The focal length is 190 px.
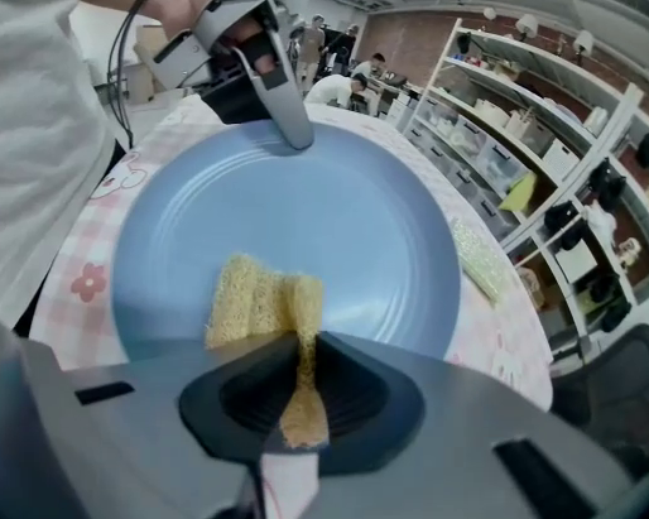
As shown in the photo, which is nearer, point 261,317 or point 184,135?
point 261,317

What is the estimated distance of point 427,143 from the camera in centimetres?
187.9

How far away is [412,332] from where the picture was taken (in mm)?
139

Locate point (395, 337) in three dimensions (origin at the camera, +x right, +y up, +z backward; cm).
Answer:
(5.6, -6.2, -14.2)

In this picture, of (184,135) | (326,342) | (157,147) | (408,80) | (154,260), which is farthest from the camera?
(408,80)

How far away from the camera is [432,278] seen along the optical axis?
0.15 metres

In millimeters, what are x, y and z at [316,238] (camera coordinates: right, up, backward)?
(-7, 18, -155)

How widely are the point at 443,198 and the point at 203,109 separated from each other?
0.52 m

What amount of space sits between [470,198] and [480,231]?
1751mm

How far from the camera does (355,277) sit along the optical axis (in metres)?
0.15

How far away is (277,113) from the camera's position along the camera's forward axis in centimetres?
12.3

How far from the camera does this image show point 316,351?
100mm

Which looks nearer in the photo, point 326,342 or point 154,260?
point 326,342

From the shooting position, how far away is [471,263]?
211mm

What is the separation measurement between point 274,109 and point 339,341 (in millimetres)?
168

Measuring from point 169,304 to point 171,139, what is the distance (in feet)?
0.87

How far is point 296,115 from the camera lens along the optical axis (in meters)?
0.13

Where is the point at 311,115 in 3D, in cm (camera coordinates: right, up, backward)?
(-2.7, 34.4, -38.0)

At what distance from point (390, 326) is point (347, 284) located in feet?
0.16

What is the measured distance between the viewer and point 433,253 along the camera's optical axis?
0.15 metres

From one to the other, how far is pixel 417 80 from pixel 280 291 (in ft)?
13.49

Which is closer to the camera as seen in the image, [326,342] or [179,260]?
[326,342]

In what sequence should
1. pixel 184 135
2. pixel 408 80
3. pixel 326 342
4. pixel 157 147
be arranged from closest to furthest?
pixel 326 342 < pixel 157 147 < pixel 184 135 < pixel 408 80
